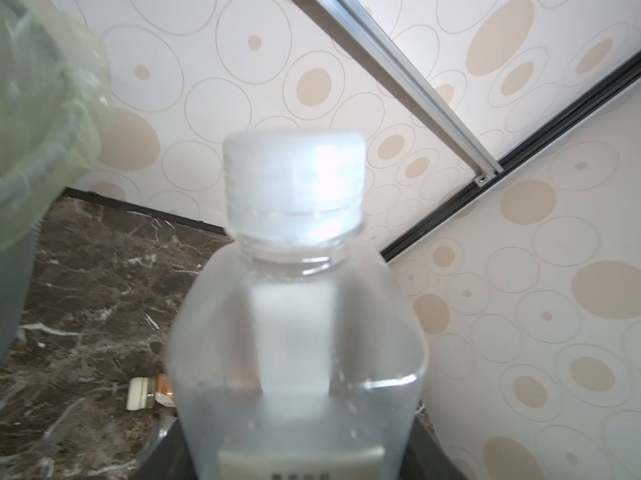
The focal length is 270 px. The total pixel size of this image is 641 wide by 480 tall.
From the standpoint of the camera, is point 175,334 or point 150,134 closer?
point 175,334

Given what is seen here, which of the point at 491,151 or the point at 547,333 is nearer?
the point at 547,333

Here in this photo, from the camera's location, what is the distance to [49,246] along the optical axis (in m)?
0.33

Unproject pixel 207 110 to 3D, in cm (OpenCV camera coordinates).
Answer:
(-18.1, -19.2, 41.0)

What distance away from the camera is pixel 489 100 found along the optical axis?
0.57m

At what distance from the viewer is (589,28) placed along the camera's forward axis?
0.52m

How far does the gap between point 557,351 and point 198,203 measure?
0.80m

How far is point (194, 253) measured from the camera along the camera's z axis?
0.48 meters

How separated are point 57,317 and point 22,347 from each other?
42mm

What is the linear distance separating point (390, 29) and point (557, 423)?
2.494 ft

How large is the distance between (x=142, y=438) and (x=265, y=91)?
47.1cm

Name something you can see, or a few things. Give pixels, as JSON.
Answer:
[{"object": "frosted bottle", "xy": [295, 324]}]

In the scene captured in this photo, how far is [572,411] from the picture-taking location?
57.9cm

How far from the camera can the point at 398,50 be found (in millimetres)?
399

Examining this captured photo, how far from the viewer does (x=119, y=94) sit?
1.158ft

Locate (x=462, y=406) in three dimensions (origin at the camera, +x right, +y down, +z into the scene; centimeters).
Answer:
(34.8, 38.7, 70.4)

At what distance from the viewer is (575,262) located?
0.62 m
